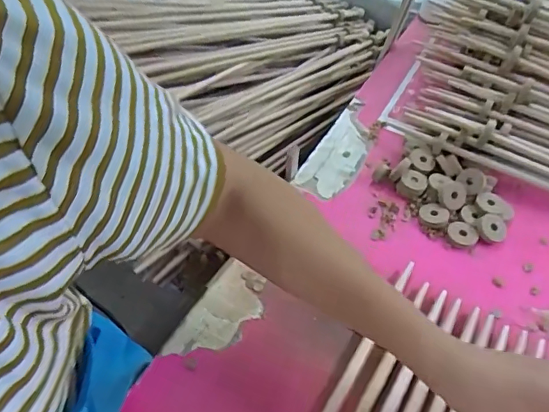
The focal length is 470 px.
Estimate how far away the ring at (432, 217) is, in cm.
58.6
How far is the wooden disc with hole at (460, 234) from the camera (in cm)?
56.9
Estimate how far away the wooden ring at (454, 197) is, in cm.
59.3
